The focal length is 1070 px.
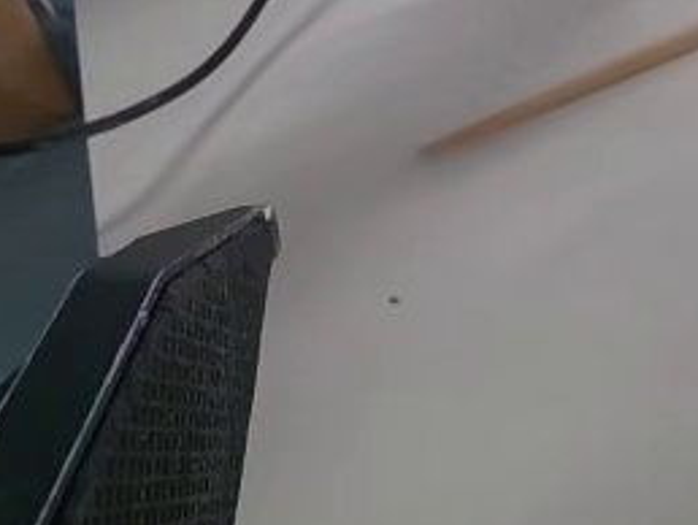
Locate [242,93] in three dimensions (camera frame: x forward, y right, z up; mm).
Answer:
(414, -41, 66)

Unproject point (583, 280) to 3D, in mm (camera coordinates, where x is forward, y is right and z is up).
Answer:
(319, 71, -5)

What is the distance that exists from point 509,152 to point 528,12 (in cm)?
8.4

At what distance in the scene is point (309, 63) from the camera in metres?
0.419

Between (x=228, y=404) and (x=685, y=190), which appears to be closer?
(x=228, y=404)

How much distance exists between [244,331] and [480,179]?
274 millimetres

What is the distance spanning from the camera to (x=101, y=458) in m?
0.064

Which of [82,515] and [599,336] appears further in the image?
[599,336]

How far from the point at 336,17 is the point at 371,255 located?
0.450ft

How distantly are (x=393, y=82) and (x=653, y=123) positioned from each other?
0.327ft

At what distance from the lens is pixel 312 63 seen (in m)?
0.418

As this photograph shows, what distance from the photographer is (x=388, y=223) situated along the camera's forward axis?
1.154 ft

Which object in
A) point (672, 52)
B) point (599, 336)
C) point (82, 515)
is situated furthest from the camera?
point (672, 52)

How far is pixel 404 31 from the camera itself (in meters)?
0.423

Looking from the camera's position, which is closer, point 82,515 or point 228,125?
point 82,515

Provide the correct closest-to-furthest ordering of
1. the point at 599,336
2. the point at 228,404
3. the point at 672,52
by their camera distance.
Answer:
the point at 228,404
the point at 599,336
the point at 672,52

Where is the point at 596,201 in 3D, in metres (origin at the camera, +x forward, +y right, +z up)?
(0.340, 0.080, 0.020)

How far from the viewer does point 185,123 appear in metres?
0.409

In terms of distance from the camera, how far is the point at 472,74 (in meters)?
0.397

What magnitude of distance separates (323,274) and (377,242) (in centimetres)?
2.1

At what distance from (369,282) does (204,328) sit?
0.837ft

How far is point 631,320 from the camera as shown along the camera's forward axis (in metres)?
0.304

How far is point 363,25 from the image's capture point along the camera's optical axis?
0.430 metres
